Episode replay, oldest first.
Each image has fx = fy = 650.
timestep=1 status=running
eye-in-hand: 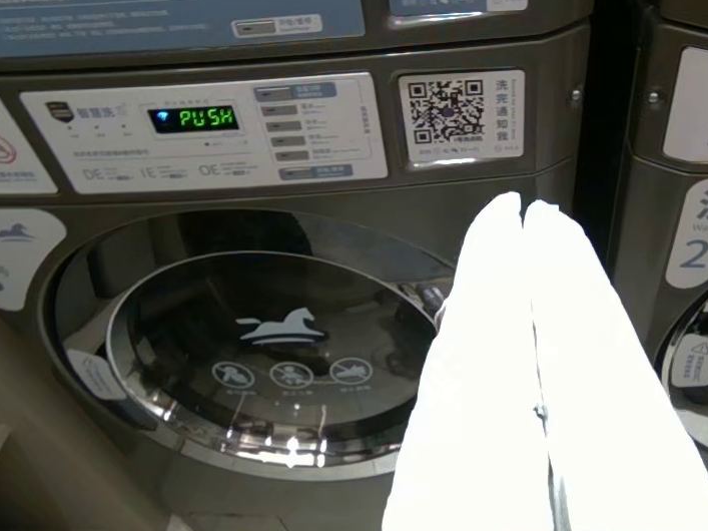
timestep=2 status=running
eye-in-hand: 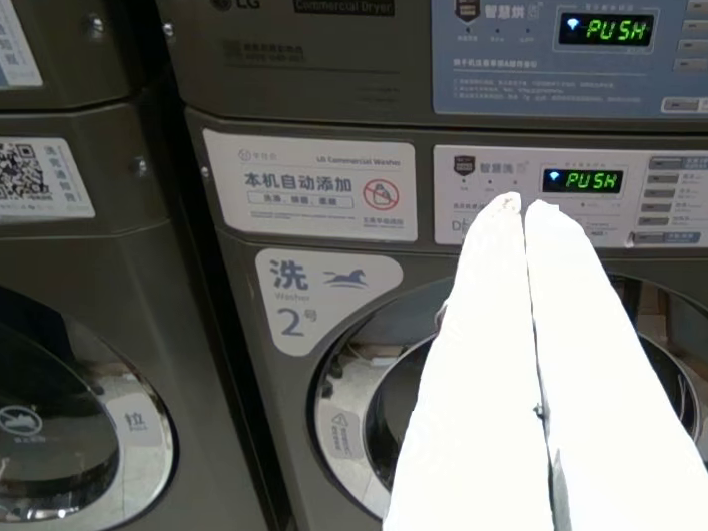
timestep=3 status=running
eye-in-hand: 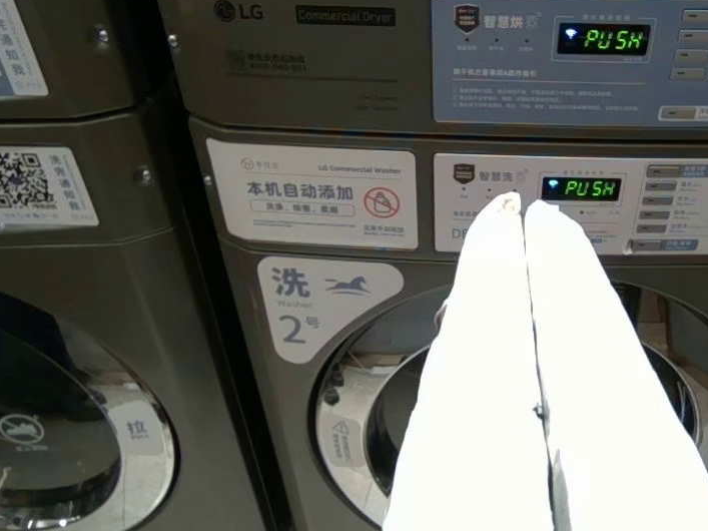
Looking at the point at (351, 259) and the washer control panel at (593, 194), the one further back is the point at (351, 259).
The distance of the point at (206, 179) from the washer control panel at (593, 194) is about 358 mm.
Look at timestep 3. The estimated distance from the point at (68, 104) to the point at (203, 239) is 193 mm.
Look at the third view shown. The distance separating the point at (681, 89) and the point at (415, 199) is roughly 242 mm.
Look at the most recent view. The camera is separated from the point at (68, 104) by 610 mm.
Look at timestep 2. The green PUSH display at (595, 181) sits 550 mm from the camera.
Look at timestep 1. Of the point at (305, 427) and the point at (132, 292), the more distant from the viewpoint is the point at (305, 427).
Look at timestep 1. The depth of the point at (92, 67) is 530 mm.
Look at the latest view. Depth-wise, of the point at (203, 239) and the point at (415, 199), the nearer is the point at (415, 199).
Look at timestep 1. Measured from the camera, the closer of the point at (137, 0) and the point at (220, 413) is the point at (137, 0).
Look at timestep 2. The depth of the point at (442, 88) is 518 mm.
